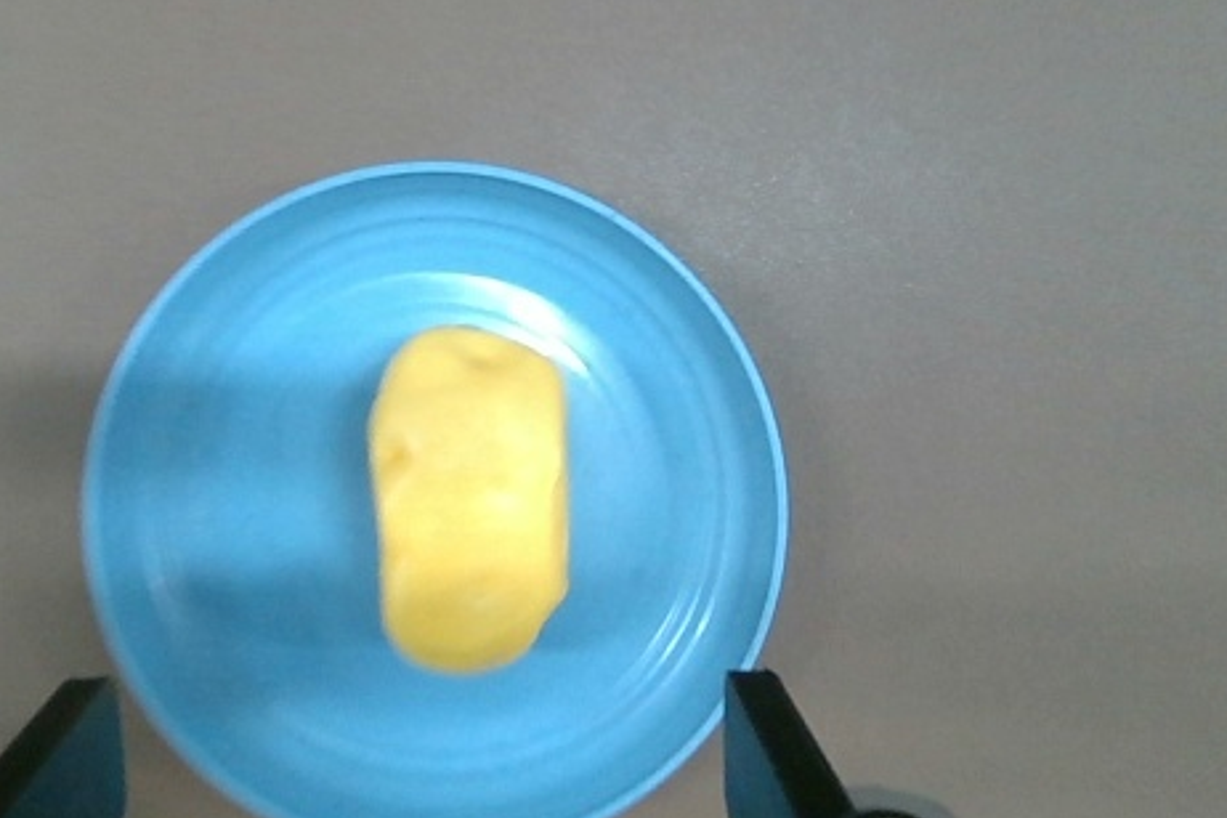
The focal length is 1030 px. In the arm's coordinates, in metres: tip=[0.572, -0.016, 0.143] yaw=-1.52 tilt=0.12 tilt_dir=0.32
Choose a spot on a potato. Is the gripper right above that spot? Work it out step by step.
Potato: at (474, 532)
Going straight down, the gripper lands at: (455, 572)
Error right in the image ≈ 0.004 m
Error up in the image ≈ 0.009 m
Image right, in the arm's axes = (cos(yaw), sin(yaw)) = (cos(-1.52), sin(-1.52)) = (0.051, -0.999)
Image up, in the arm's axes = (-sin(yaw), cos(yaw)) = (0.999, 0.051)
Move = error right × image right + error up × image up = 0.004 × (0.051, -0.999) + 0.009 × (0.999, 0.051) = (0.009, -0.004) m
Target = tip + move = (0.572, -0.016) + (0.009, -0.004) = (0.581, -0.020) m
Distance to move = √(0.009² + (-0.004)²) = 0.010 m
Lined up (within 0.02 m)? 0.010 < 0.02, so yes
